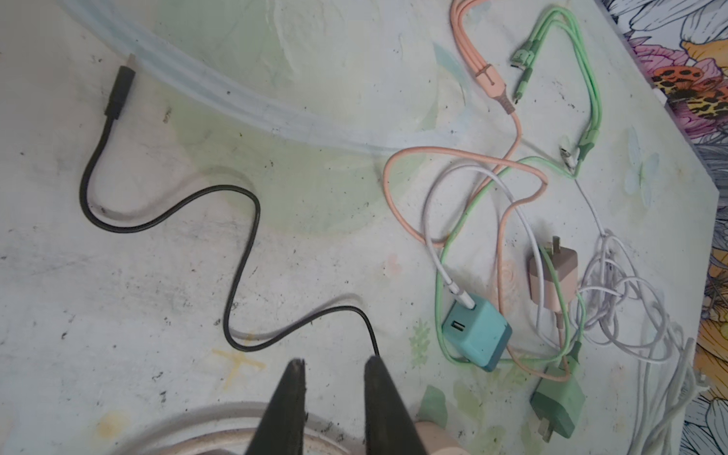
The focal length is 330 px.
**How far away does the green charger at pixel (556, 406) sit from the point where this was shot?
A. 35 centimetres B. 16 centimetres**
A.

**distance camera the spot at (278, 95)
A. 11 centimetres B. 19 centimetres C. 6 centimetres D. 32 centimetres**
B.

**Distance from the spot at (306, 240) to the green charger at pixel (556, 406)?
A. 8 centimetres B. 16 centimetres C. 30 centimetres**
C.

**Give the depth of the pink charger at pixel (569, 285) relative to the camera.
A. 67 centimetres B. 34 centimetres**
B.

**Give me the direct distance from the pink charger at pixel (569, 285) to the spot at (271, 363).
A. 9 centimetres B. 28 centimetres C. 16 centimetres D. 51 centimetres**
B.

